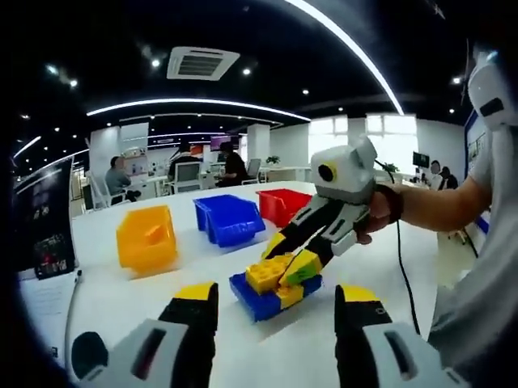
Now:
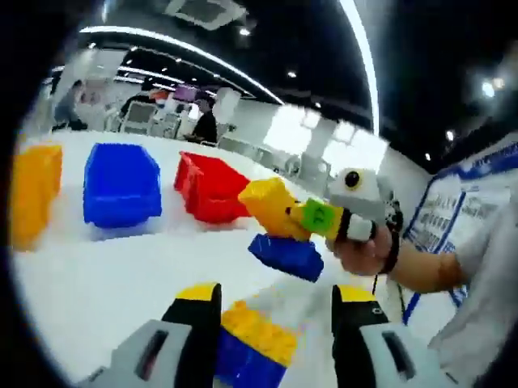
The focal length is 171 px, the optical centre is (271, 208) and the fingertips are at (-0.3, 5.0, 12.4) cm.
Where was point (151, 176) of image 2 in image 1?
[251, 209]
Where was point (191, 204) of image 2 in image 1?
[279, 219]
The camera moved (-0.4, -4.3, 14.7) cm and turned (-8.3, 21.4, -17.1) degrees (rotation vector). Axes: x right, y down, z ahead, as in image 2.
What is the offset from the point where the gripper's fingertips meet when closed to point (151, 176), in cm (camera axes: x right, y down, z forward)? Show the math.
In image 1: (251, 209)
Lens distortion: too large to triangulate
Depth by eye ≈ 19.0 cm
Right of the camera ≈ -16.4 cm
Down from the camera ≈ -4.4 cm
Offset = (right, down, depth) - fingertips = (-16.4, -4.4, 19.0) - (-0.3, 5.0, 12.4) = (-16.1, -9.4, 6.6) cm
Would closing now pinch that exact spot? no
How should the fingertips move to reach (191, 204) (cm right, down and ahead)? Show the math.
In image 1: (279, 219)
Lens distortion: too large to triangulate
Depth by eye ≈ 26.7 cm
Right of the camera ≈ -13.5 cm
Down from the camera ≈ -0.6 cm
Offset = (right, down, depth) - fingertips = (-13.5, -0.6, 26.7) - (-0.3, 5.0, 12.4) = (-13.2, -5.6, 14.3) cm
Would closing now pinch that exact spot? no
